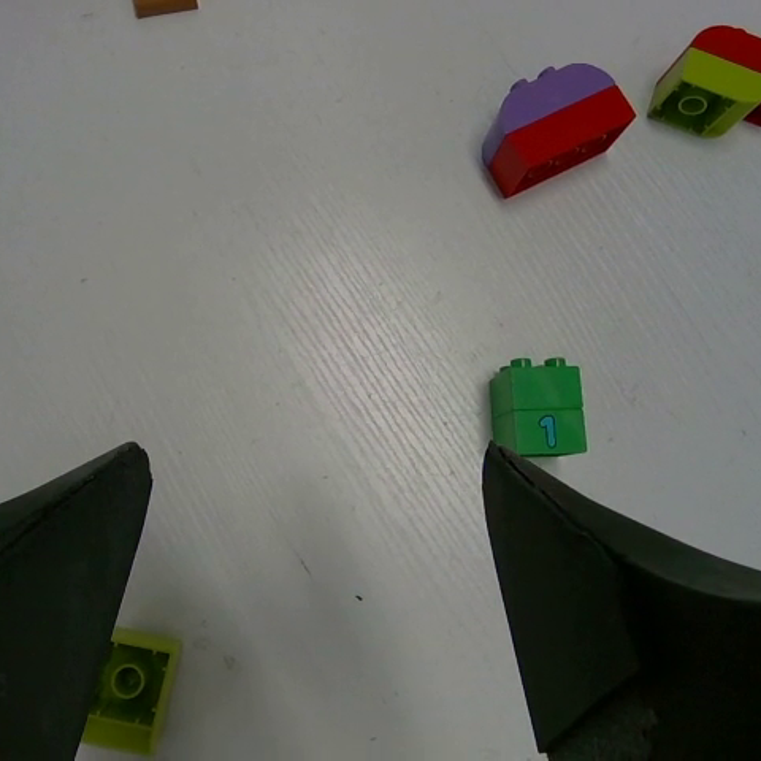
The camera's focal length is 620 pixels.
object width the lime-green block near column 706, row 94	45 mm
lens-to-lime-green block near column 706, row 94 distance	309 mm
